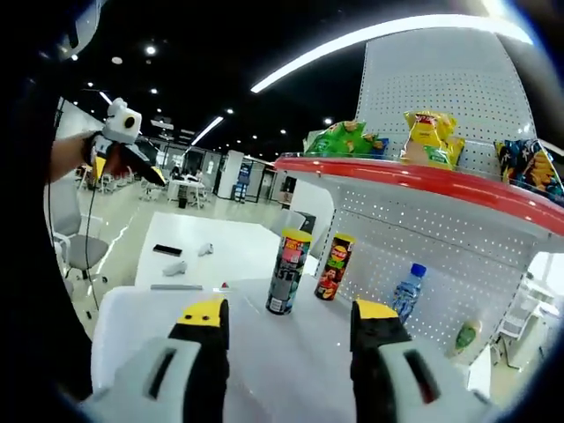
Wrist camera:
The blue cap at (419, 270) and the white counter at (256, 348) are 398 mm apart.
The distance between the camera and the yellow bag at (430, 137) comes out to 233 mm.
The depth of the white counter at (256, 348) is 286 mm.
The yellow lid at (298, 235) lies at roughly 379 mm from the camera.
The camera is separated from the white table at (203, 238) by 1195 mm.
